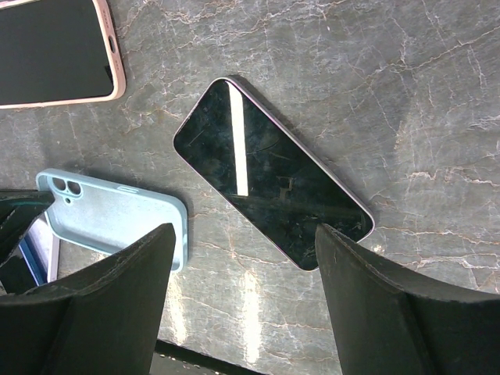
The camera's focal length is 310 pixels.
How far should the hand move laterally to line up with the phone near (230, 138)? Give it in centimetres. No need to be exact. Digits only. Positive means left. +1
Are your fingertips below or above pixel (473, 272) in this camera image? above
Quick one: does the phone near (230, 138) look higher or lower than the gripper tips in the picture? higher
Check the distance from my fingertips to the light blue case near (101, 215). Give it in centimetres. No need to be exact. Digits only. 20
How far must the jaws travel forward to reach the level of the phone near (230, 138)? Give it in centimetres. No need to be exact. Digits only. 8
